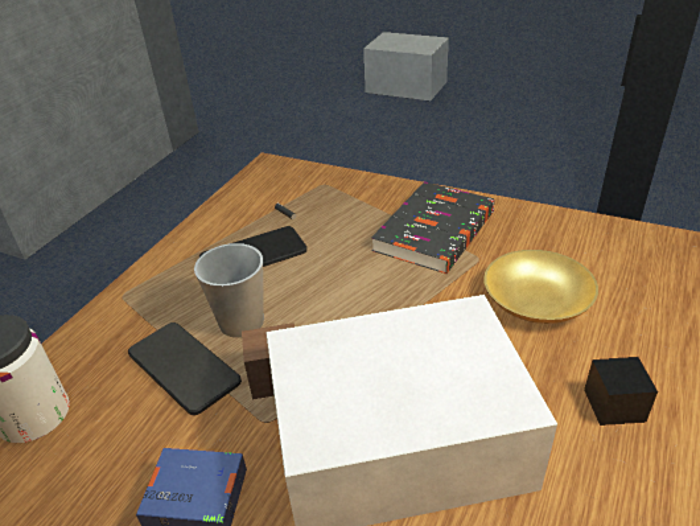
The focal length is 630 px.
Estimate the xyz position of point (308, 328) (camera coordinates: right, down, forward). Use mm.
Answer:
(-42, 67, 634)

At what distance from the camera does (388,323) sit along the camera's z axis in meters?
0.634

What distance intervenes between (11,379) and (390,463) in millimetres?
381

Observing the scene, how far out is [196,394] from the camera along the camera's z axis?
691mm

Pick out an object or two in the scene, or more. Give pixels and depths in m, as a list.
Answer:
- bowl (540, 286): 0.813 m
- cube (620, 390): 0.618 m
- box (193, 493): 0.572 m
- phone (184, 368): 0.724 m

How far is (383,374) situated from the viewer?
0.579 meters

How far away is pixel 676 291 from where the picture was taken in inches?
31.41

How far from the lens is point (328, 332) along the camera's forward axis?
0.628 m

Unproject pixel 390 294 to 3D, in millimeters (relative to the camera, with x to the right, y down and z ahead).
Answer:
(53, 41, 821)

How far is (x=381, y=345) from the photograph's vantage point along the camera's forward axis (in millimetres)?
609

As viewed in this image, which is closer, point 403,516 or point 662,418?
point 403,516

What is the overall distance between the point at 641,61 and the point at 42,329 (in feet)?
6.416

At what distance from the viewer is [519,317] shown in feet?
2.441

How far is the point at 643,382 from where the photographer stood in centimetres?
62.5

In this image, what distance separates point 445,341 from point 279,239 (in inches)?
15.06

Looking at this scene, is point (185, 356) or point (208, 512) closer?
point (208, 512)

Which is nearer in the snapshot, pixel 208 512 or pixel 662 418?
pixel 208 512

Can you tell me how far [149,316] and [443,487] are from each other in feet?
1.474
